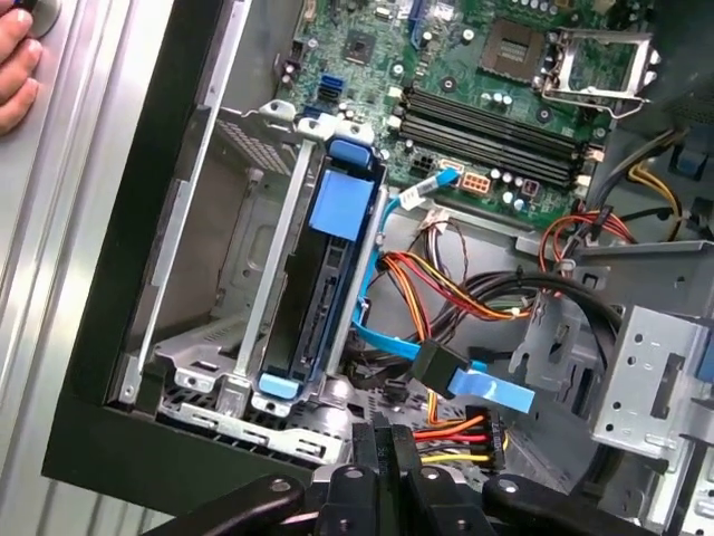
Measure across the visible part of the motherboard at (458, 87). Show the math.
Real size ≈ 24.2 cm
Endpoints: (293, 47), (610, 124)
Apparent size = sqrt((610 - 293)^2 + (124 - 47)^2) = 326 px
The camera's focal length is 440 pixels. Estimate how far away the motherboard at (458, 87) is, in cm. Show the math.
Depth = focal length * real size / apparent size = 440 * 24.2 / 326 = 32.7 cm
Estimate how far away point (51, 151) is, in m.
0.35
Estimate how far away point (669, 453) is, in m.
0.19
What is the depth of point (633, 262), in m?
0.25
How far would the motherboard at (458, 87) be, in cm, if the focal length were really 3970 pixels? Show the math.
Depth = focal length * real size / apparent size = 3970 * 24.2 / 326 = 294.7 cm
